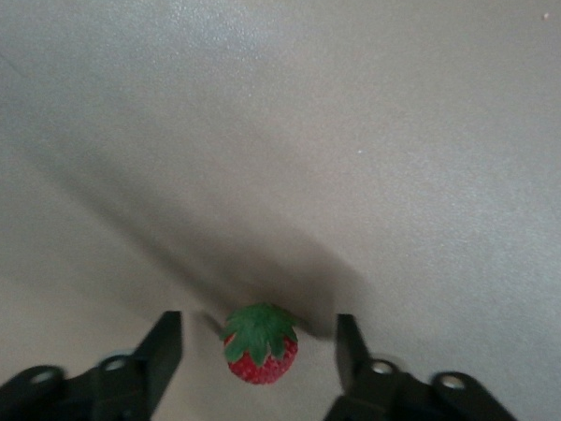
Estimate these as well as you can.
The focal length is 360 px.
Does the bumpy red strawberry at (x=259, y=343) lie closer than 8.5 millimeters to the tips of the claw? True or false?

false

